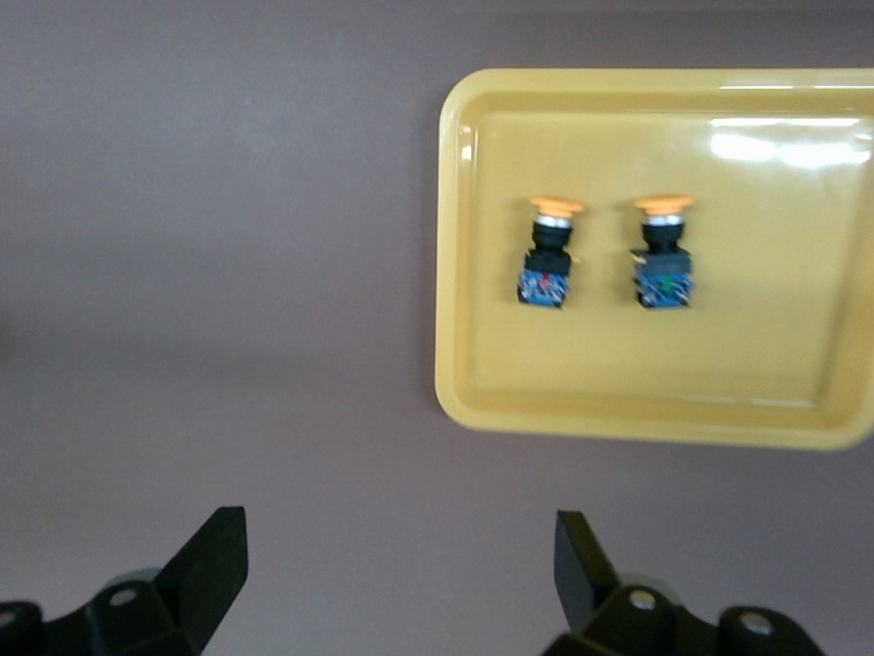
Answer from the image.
How far is the yellow tray seen at <766, 365> from my fingertips (cm)? about 36.8cm
